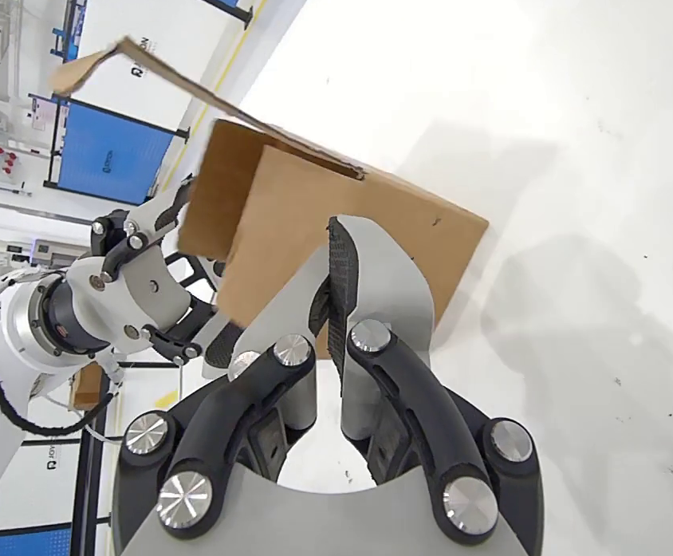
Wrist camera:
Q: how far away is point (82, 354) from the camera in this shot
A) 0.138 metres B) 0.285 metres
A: B
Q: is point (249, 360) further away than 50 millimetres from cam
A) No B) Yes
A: B
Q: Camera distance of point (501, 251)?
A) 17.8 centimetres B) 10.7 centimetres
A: A
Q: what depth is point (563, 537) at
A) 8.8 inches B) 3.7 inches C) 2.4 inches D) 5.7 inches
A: D
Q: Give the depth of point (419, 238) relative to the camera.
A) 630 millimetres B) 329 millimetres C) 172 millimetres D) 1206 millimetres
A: C
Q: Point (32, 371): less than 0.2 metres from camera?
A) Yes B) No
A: B
